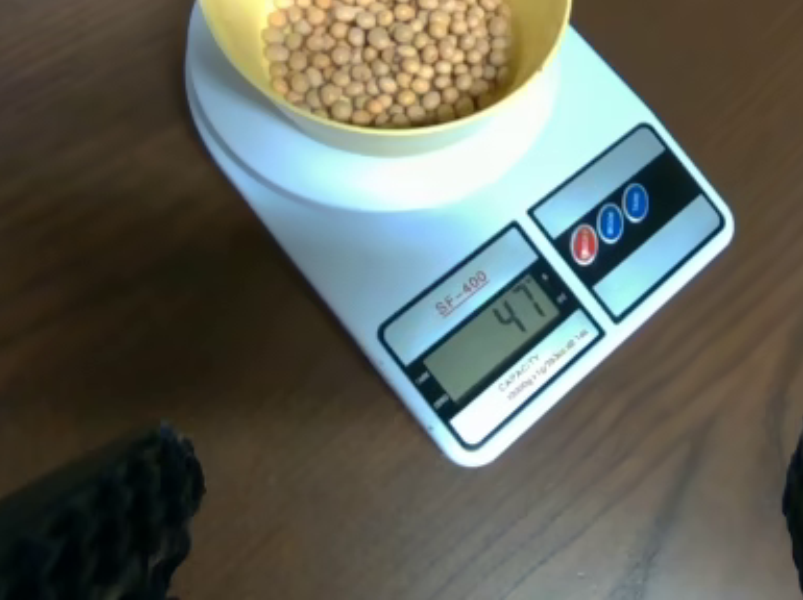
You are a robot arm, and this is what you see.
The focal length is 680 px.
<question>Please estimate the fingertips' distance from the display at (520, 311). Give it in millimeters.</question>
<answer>around 160mm</answer>
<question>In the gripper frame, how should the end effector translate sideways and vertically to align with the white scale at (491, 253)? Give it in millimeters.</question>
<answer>3mm to the left, 50mm down</answer>
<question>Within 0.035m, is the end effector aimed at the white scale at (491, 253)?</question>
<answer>no</answer>
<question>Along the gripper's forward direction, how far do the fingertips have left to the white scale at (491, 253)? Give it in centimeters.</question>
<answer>around 15.6cm</answer>
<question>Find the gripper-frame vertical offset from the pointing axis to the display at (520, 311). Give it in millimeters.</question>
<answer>69mm down</answer>
